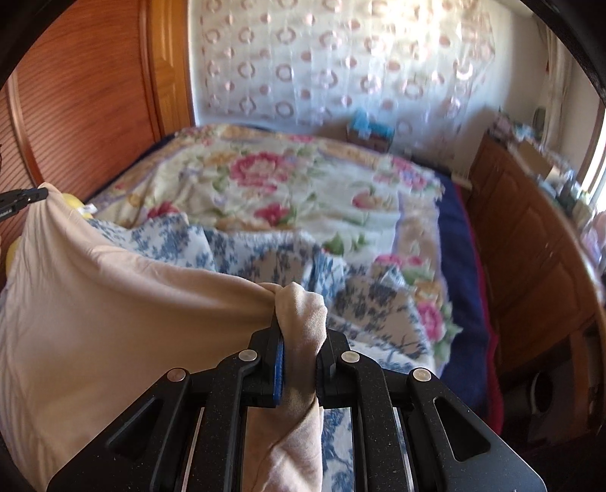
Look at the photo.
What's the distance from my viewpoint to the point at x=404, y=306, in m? 0.355 m.
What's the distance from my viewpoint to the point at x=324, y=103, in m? 1.512 m.
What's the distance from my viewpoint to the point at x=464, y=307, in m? 0.507 m.
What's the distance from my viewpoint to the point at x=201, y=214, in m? 0.663 m.
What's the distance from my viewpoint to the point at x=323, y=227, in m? 0.664 m.
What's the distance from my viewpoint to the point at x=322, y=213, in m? 0.717 m.
